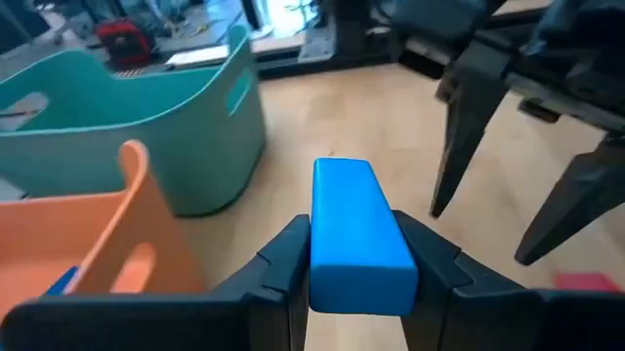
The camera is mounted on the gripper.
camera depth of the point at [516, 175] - 0.269 meters
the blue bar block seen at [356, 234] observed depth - 0.081 meters
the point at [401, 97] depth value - 0.386 meters
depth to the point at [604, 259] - 0.204 meters
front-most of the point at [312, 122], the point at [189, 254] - the point at [189, 254]
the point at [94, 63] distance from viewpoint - 0.386 meters
